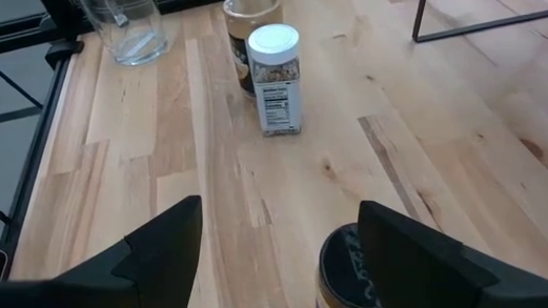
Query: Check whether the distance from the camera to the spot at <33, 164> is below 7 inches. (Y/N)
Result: N
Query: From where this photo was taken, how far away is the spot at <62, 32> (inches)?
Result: Approx. 21.4 inches
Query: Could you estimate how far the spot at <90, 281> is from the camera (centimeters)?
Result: Approx. 5.5 centimeters
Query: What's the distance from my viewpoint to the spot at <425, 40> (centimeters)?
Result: Approx. 44.9 centimeters
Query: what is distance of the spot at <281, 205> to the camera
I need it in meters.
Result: Approx. 0.317 meters
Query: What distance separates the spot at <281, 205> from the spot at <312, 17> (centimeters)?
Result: Approx. 32.4 centimeters
